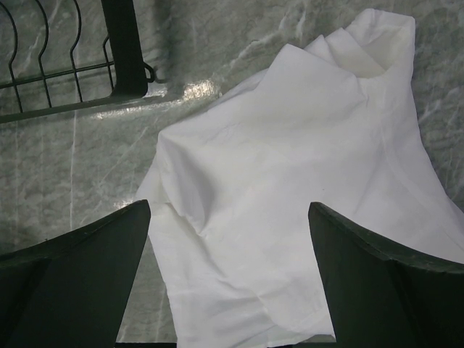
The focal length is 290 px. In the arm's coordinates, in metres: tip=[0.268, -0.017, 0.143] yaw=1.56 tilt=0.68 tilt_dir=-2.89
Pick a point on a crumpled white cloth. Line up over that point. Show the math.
Crumpled white cloth: pixel (290, 167)
Spot straight below the gripper: (260, 164)
Offset right in the picture ≈ 0.027 m
Offset up in the picture ≈ -0.002 m
Picture right, in the arm's axes = (cos(yaw), sin(yaw)) = (cos(1.56), sin(1.56)) = (0.011, 1.000)
Picture up, in the arm's axes = (-sin(yaw), cos(yaw)) = (-1.000, 0.011)
Move = offset right · picture right + offset up · picture up = 0.027 · (0.011, 1.000) + (-0.002) · (-1.000, 0.011) = (0.002, 0.027) m
New position = tip + move = (0.268, -0.017) + (0.002, 0.027) = (0.270, 0.010) m
Length of the move = √(0.002² + 0.027²) = 0.027 m
Already lined up (within 0.02 m)? 0.027 ≥ 0.02, so no
